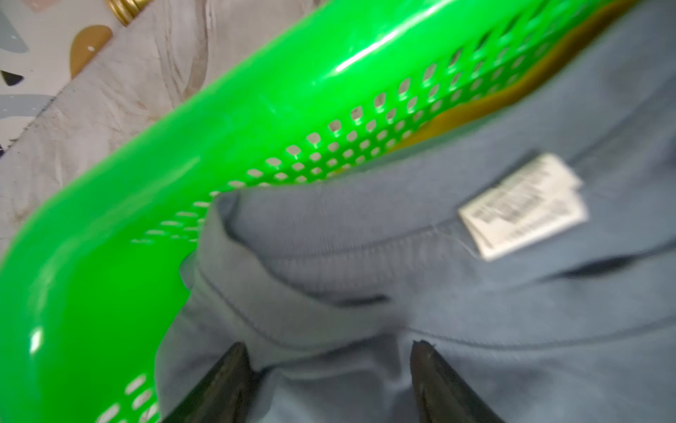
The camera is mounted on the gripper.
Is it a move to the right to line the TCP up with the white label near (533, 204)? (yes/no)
Yes.
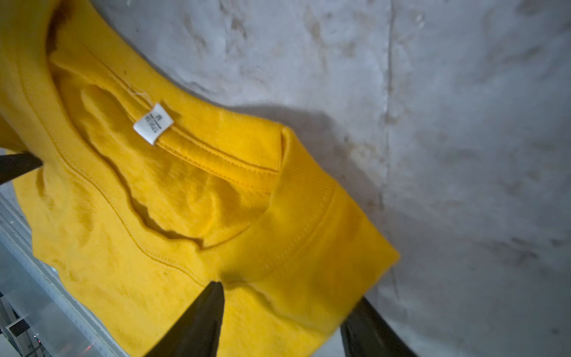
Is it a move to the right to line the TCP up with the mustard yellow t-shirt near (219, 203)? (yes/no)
No.
